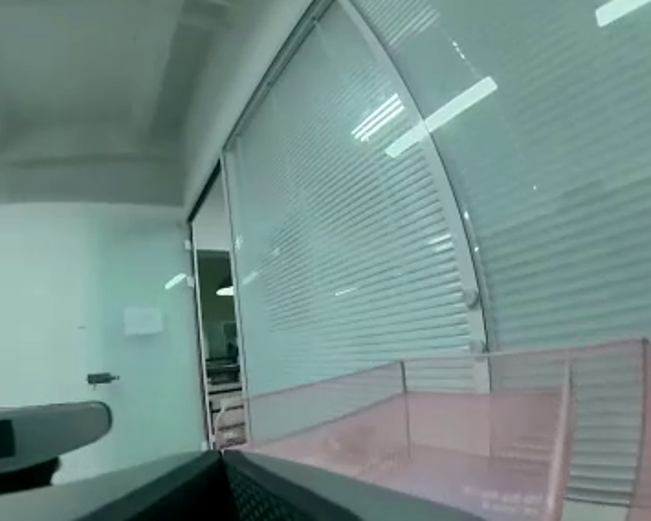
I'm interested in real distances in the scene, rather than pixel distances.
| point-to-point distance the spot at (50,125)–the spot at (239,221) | 2.4 m |
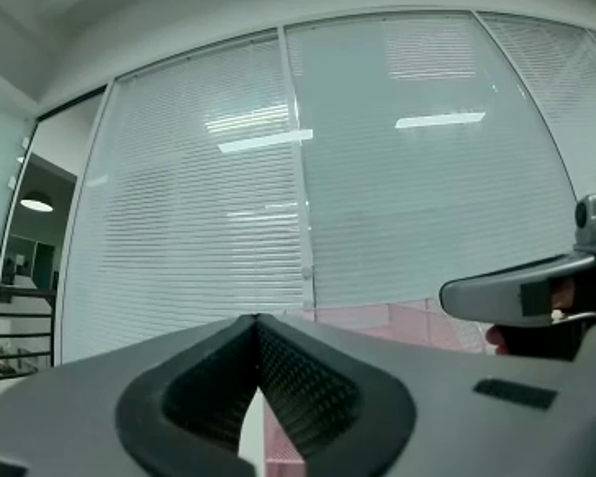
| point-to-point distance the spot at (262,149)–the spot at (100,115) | 1.0 m |
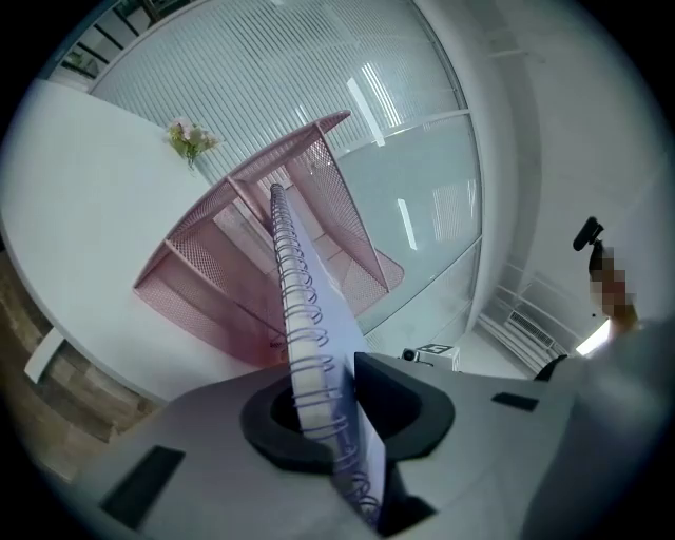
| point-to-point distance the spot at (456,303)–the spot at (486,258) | 0.6 m |
